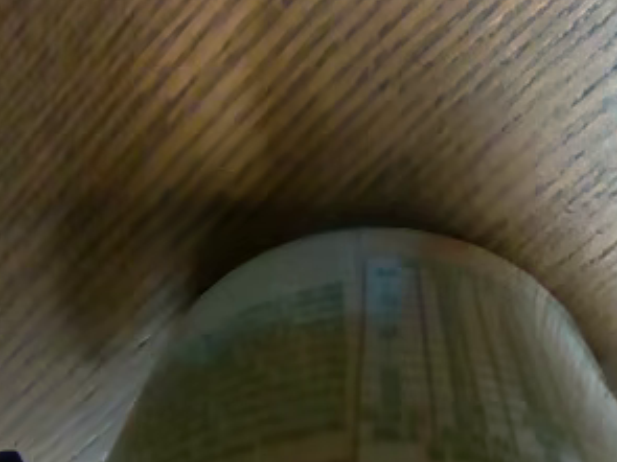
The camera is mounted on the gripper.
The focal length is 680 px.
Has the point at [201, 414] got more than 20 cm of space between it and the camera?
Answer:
Nope.
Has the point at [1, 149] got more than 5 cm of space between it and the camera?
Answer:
Yep.
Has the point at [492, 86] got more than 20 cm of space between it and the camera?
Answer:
Nope.
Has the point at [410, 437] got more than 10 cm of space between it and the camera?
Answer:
Nope.
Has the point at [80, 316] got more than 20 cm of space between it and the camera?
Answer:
Nope.
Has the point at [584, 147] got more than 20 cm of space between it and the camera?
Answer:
Nope.
